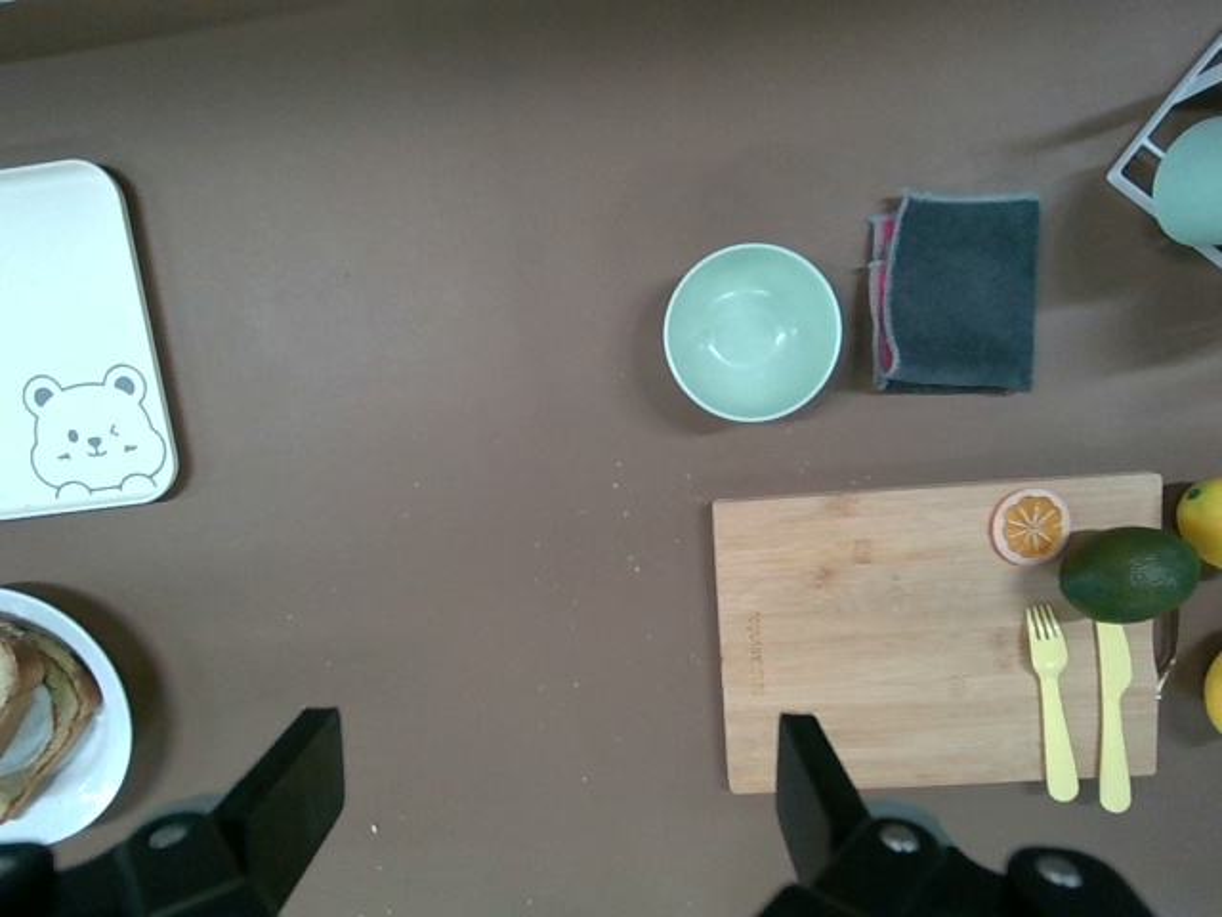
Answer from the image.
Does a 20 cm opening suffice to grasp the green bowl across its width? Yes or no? yes
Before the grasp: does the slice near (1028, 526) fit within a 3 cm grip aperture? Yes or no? no
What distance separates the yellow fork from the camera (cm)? roughly 54.9 cm
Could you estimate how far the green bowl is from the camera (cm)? roughly 54.3 cm
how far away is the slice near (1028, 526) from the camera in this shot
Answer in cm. roughly 54.4 cm
